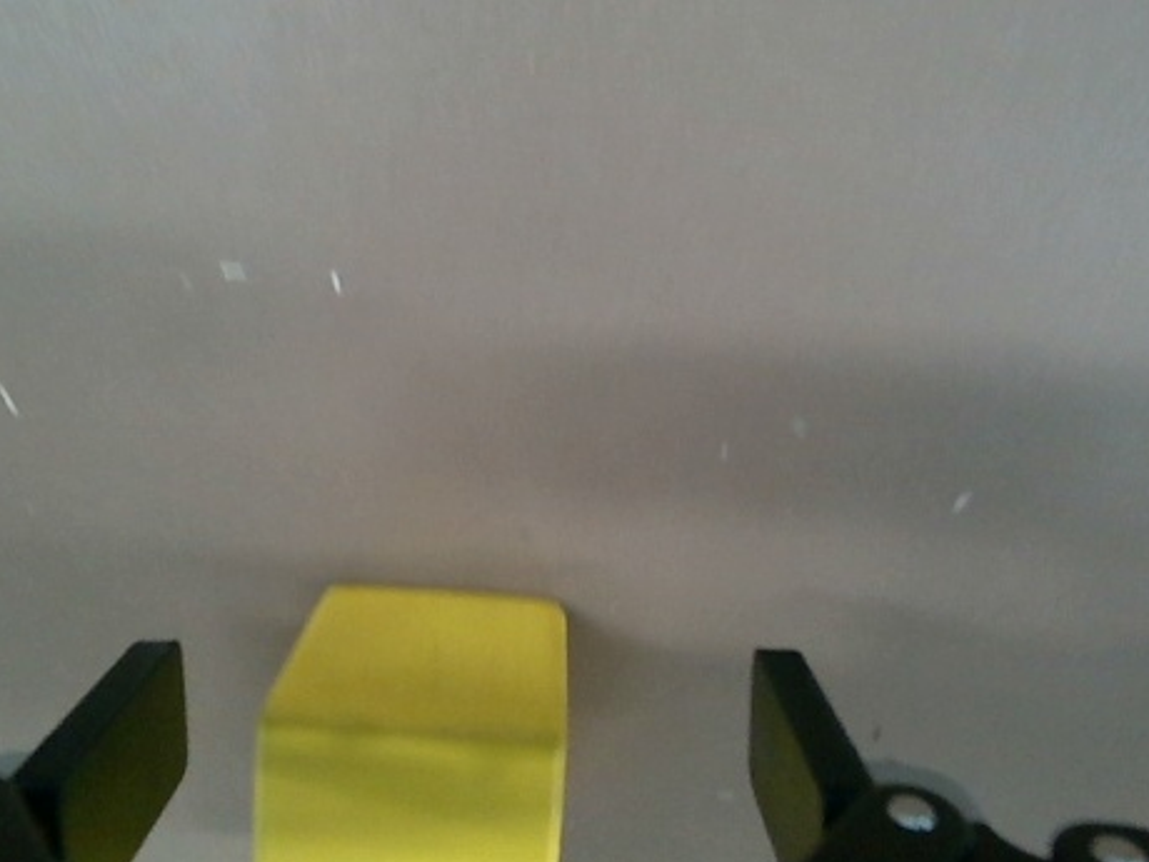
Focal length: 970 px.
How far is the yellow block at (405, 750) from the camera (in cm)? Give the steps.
Actual size ≈ 4.8 cm
Endpoints: (261, 750), (563, 750)
Size in the image = 563 - 261 = 302 px
Depth = focal length · actual size / size in the image = 970 · 4.8 / 302 = 15.4 cm
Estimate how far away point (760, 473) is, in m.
0.193
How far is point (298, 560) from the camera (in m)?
0.199
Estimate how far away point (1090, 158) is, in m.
0.181
